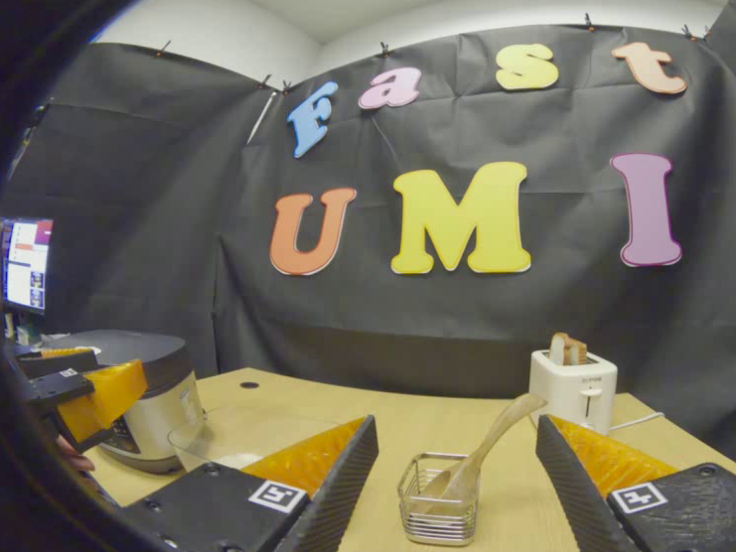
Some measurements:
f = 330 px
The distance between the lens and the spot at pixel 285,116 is 1327 millimeters.
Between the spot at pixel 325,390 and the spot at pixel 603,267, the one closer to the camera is the spot at pixel 603,267.
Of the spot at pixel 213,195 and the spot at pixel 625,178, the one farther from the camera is the spot at pixel 213,195.
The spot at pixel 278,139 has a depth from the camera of 1298 millimeters.
